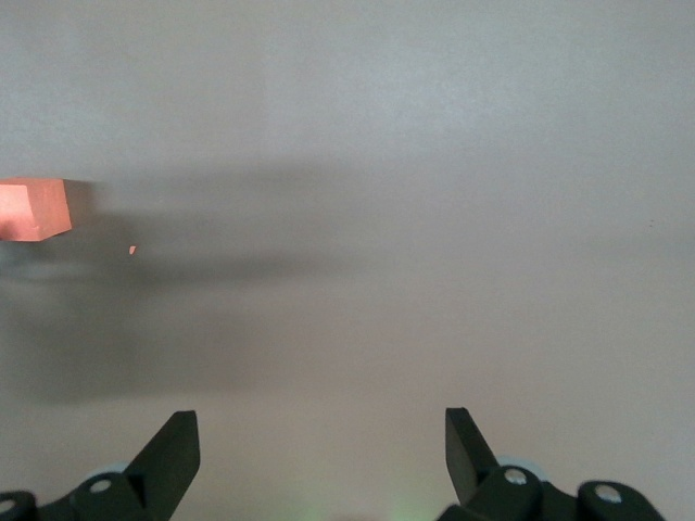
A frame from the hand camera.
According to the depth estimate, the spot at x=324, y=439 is 62.1 centimetres from the camera.
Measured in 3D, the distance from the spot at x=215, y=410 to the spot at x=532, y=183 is 52.8 centimetres.
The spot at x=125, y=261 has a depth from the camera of 53.7 centimetres.
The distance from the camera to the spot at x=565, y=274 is 54.2 centimetres.
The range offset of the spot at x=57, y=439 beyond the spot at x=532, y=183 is 11.5 centimetres.
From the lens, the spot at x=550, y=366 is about 58.4 centimetres away.
